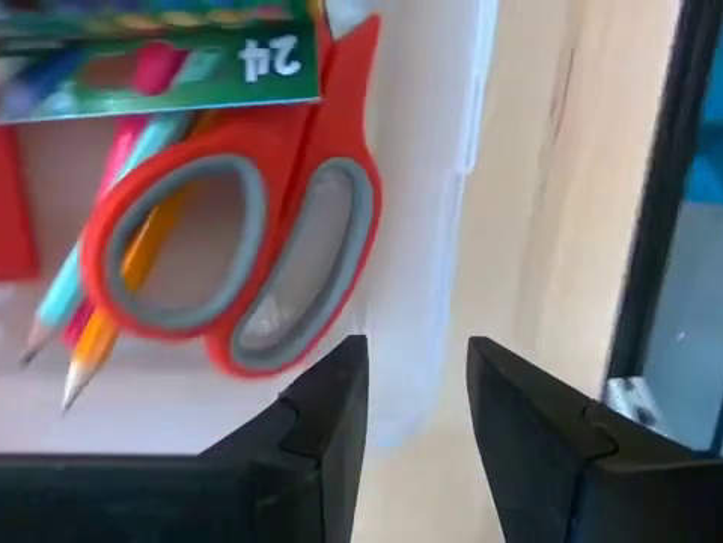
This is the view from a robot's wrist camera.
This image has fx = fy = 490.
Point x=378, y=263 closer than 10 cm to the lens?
No.
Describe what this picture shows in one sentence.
A robot's black gripper is held above a light wooden surface and a pale plastic container holding red-handled scissors, several pencils and a green box marked 24.
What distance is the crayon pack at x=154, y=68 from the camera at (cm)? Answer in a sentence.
The crayon pack at x=154, y=68 sits about 10.8 cm away.
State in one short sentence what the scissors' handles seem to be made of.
The scissors' handles seem to be made of plastic.
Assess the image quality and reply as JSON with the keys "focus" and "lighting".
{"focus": "soft and somewhat blurry", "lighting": "bright"}
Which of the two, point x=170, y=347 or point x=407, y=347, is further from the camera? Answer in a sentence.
The farther one is point x=407, y=347.
